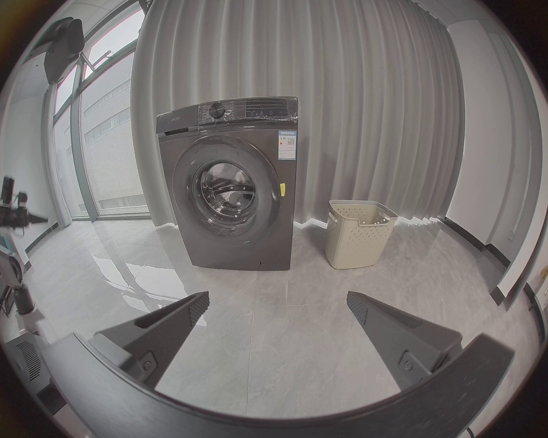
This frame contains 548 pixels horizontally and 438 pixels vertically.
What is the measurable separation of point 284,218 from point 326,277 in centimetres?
43.0

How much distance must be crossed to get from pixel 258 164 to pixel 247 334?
2.245 ft

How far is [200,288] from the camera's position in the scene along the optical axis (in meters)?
0.697

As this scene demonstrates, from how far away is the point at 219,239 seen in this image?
0.718 meters

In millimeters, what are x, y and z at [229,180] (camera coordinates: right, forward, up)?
(-194, 628, 171)

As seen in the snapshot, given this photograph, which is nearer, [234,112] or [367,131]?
[234,112]

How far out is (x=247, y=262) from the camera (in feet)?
2.585

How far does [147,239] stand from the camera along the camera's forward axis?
3.505 ft

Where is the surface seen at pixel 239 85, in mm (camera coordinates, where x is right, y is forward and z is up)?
(-238, 791, 921)

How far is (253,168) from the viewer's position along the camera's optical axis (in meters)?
0.564

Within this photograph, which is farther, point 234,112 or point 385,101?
point 385,101

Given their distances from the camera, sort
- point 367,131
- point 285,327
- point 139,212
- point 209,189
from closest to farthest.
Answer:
point 285,327 < point 209,189 < point 367,131 < point 139,212

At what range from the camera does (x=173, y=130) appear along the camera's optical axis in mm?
475

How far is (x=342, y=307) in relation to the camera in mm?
598

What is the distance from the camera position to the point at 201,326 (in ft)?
1.681

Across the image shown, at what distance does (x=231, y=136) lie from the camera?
1.638ft

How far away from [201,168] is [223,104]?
267 millimetres

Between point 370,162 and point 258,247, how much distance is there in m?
1.104

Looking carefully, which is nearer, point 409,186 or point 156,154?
point 156,154

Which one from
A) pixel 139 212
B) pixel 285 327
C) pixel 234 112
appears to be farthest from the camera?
pixel 139 212

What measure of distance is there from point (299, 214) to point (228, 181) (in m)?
0.762

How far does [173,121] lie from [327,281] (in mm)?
1051

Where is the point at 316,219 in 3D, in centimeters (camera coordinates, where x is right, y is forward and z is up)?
(38.3, 131.1, -0.4)
